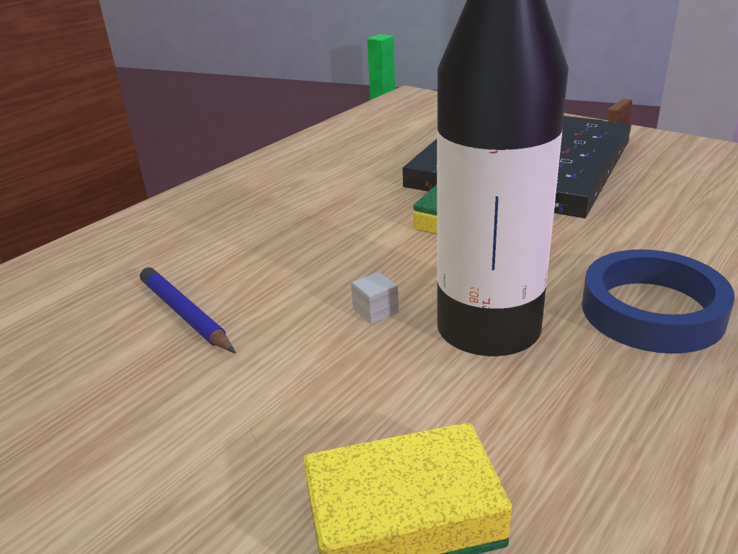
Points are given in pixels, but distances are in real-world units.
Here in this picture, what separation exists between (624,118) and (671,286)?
233.4 cm

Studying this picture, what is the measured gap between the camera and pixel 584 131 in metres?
0.753

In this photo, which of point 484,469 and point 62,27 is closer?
point 484,469

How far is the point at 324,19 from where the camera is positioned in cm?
361.7

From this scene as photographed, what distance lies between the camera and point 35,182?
1.673 meters

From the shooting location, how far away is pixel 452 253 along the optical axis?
17.33 inches

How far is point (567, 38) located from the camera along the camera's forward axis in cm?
318.7

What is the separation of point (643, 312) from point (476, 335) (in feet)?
0.375

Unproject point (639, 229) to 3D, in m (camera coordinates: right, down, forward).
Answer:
(0.242, -0.042, 0.606)

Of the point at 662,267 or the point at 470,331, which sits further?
the point at 662,267

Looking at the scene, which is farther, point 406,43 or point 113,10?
point 113,10

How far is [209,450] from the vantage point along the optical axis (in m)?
0.406

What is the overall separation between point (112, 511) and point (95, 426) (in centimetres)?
7.3

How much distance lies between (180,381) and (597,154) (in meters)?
0.476

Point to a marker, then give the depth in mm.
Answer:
(186, 309), 511 mm

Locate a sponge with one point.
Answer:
[408,495]

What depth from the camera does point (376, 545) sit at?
12.41 inches

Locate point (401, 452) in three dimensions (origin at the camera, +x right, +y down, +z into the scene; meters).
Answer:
(0.017, 0.092, 0.355)

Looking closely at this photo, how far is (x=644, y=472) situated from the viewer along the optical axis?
0.375 m
